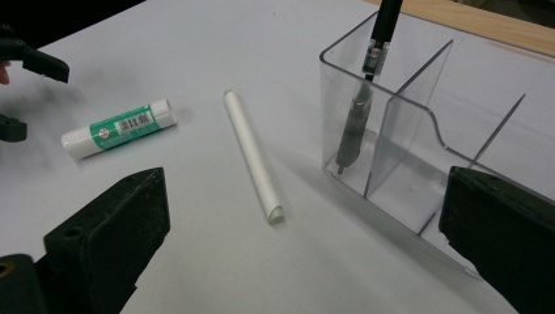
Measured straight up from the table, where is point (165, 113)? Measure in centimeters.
approximately 1.9 cm
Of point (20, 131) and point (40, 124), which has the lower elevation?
point (40, 124)
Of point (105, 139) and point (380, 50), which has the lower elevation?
point (105, 139)
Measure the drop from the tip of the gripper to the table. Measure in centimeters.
approximately 9.5 cm
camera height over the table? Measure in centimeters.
approximately 19.0 cm
